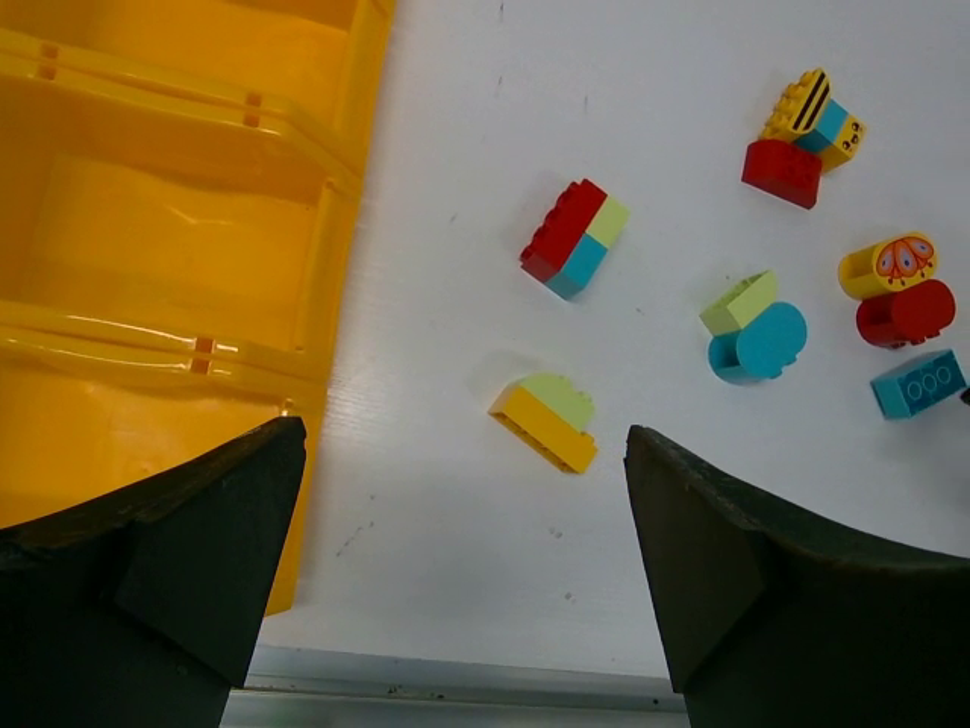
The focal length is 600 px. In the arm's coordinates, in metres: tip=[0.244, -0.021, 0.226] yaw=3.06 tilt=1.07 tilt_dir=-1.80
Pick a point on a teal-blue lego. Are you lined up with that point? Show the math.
Teal-blue lego: pixel (920, 382)
Going straight down, the gripper lands at: (378, 454)
Error right in the image ~ 0.397 m
Error up in the image ~ 0.057 m
Image right, in the arm's axes = (cos(yaw), sin(yaw)) = (cos(3.06), sin(3.06)) = (-0.997, 0.082)
Image up, in the arm's axes = (-sin(yaw), cos(yaw)) = (-0.082, -0.997)
Move = error right * image right + error up * image up = 0.397 * (-0.997, 0.082) + 0.057 * (-0.082, -0.997) = (-0.400, -0.024) m
Target = tip + move = (0.244, -0.021) + (-0.400, -0.024) = (-0.156, -0.045) m
Distance to move = sqrt((-0.400)**2 + (-0.024)**2) = 0.401 m
Lined up (within 0.02 m)? 0.401 >= 0.02, so no
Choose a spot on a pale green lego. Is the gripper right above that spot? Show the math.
Pale green lego: pixel (746, 302)
Going straight down, the gripper lands at: (378, 454)
Error right in the image ~ 0.237 m
Error up in the image ~ 0.103 m
Image right, in the arm's axes = (cos(yaw), sin(yaw)) = (cos(3.06), sin(3.06)) = (-0.997, 0.082)
Image up, in the arm's axes = (-sin(yaw), cos(yaw)) = (-0.082, -0.997)
Move = error right * image right + error up * image up = 0.237 * (-0.997, 0.082) + 0.103 * (-0.082, -0.997) = (-0.245, -0.083) m
Target = tip + move = (0.244, -0.021) + (-0.245, -0.083) = (-0.001, -0.104) m
Distance to move = sqrt((-0.245)**2 + (-0.083)**2) = 0.259 m
Lined up (within 0.02 m)? 0.259 >= 0.02, so no
